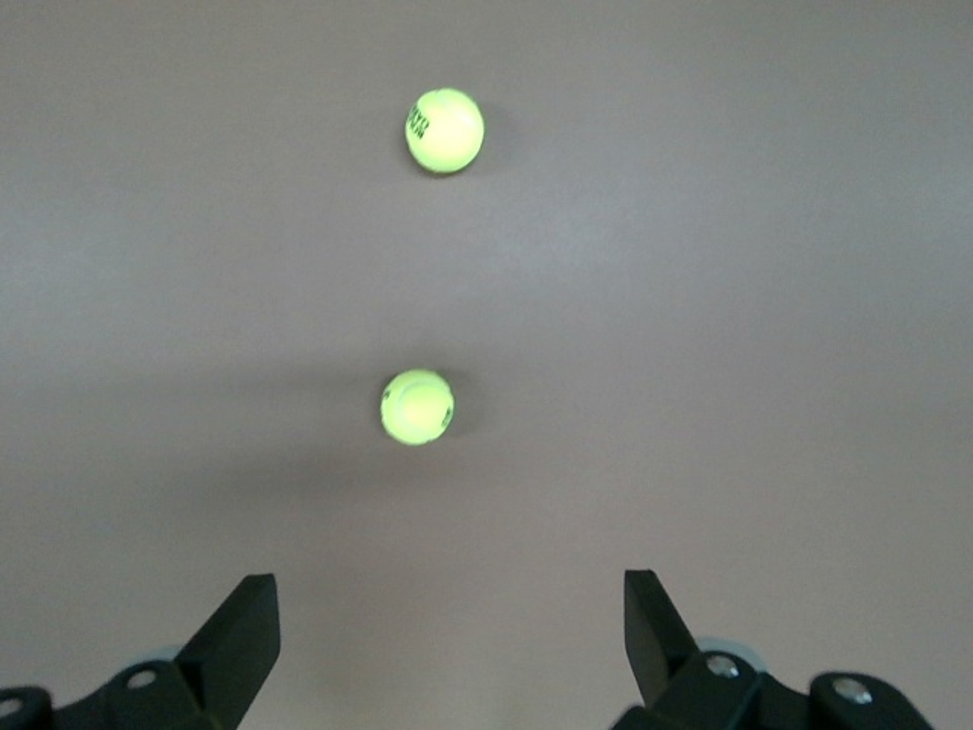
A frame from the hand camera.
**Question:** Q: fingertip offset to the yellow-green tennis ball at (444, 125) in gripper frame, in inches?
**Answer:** left 1.0 in; up 8.8 in; forward 14.2 in

